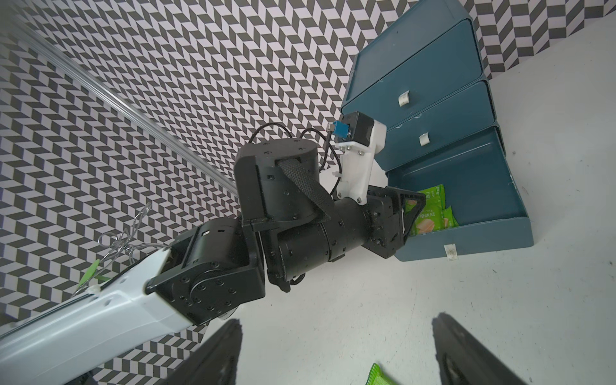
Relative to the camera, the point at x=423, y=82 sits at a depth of 29 cm.
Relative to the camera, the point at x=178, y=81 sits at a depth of 64 cm.
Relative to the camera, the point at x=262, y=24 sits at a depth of 50 cm.
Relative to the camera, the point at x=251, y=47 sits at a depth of 54 cm.
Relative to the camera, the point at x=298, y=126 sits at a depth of 68 cm.
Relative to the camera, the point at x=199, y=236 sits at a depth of 19 cm.
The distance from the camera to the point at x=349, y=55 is 51 cm.
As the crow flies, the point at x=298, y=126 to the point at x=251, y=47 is 22 cm.
